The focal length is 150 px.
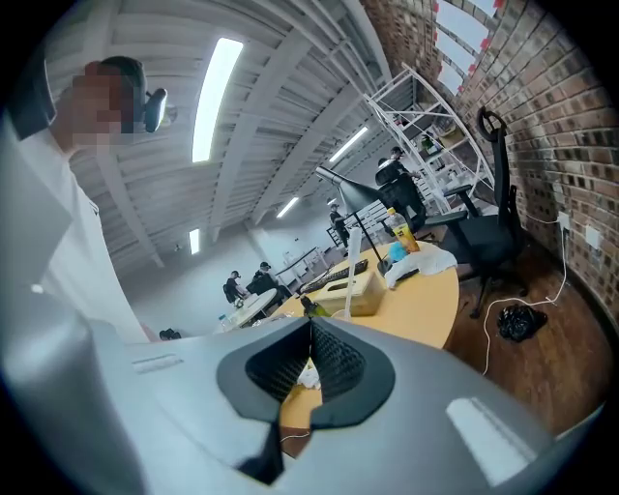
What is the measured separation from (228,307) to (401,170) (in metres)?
5.119

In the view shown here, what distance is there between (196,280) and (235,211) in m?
2.465

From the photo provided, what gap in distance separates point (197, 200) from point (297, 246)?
10.598 ft

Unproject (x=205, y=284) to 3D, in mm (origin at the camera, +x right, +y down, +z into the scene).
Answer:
(-3113, 1157, 3734)

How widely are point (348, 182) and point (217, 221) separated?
422.3 cm

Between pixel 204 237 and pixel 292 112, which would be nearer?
pixel 292 112

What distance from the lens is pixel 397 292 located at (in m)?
0.399

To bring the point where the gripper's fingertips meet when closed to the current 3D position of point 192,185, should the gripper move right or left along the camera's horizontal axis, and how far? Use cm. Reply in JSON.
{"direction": "left", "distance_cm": 215.7}

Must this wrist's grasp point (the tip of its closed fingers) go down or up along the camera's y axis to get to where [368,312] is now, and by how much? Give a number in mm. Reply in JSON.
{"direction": "down", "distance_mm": 142}

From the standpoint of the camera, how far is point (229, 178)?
247.3 centimetres

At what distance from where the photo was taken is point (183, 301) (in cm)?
318.6

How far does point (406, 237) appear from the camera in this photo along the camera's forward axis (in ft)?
1.673

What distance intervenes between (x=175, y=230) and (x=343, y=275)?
4073 millimetres

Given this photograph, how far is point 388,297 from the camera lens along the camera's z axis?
407 mm

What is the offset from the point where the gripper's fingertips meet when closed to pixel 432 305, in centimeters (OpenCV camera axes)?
(29.6, 8.6, 16.2)

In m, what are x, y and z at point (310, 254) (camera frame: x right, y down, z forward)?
(0.034, 0.283, 4.696)

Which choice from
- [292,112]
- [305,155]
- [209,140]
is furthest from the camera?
[305,155]

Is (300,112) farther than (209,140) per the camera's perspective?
Yes

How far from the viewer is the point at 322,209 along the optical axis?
4.949m

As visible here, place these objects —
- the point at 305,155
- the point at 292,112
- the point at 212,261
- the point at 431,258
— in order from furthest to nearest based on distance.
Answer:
the point at 212,261 > the point at 305,155 > the point at 292,112 > the point at 431,258

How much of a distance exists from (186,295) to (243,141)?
4174 millimetres

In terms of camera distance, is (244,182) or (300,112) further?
(244,182)

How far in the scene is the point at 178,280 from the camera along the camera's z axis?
3.308 meters

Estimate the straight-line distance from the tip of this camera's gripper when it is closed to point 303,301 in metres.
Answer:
0.318

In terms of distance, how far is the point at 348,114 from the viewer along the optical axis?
2.579 metres

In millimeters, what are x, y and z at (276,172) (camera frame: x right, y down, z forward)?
(-936, -2042, 3739)

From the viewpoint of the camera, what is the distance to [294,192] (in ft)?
15.601
